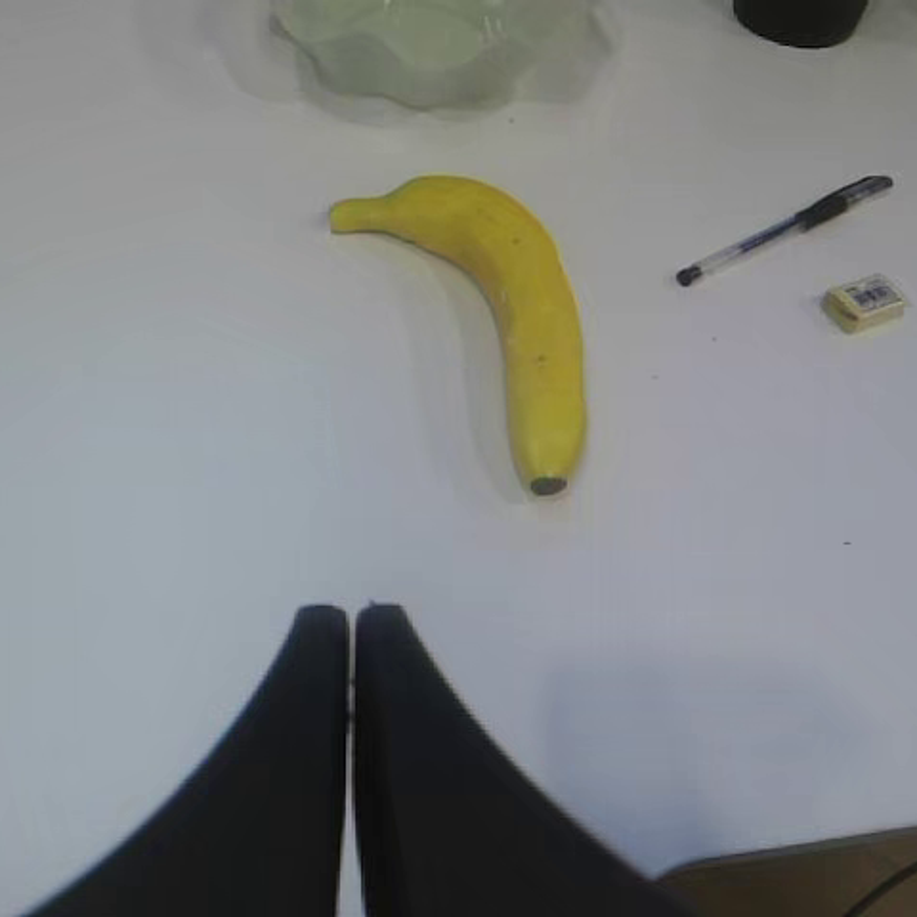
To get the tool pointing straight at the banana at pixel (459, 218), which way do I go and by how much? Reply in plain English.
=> 0.058 metres to the right and 0.003 metres up should do it.
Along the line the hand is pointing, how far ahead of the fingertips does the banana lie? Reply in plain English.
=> Around 0.363 metres to go.
